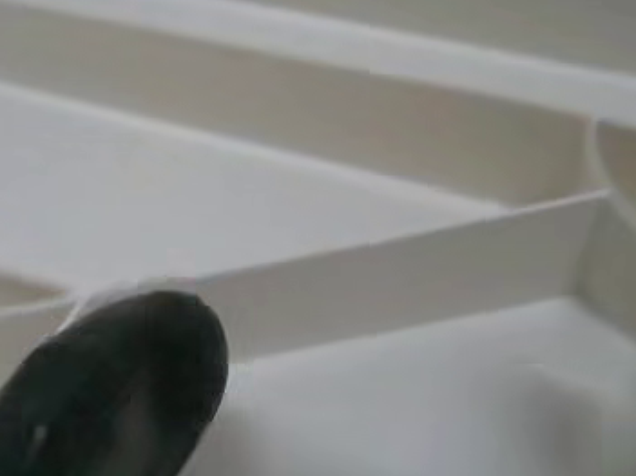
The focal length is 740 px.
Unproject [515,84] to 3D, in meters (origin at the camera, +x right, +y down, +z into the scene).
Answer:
(0.047, -0.037, 0.174)

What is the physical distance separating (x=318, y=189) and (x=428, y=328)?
0.155ft

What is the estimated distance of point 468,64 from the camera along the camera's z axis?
0.18 meters

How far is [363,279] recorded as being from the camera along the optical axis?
14.0 centimetres

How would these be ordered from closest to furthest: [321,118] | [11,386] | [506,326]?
1. [11,386]
2. [506,326]
3. [321,118]

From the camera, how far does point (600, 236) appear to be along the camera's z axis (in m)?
0.14

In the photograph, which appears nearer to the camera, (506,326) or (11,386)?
(11,386)

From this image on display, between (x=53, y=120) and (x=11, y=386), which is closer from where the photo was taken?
(x=11, y=386)

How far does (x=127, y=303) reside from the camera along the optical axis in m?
0.09

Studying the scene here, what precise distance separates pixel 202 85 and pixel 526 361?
0.11 metres

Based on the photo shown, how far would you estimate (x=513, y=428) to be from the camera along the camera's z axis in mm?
125

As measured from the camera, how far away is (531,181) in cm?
15.7

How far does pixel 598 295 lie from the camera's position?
139mm

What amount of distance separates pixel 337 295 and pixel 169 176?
6.3 cm

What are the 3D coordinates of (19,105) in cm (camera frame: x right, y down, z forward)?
(-8.1, -3.6, 20.7)

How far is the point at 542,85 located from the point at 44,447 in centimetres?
14.5

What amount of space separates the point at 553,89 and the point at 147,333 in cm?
12.5

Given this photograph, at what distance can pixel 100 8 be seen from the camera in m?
0.21

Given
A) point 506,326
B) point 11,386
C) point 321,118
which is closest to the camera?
point 11,386

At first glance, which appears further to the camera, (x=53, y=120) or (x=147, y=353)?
(x=53, y=120)

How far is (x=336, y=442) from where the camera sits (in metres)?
0.13

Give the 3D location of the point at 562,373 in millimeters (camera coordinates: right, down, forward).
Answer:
(45, 25, 131)

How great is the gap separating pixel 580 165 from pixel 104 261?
0.10 m
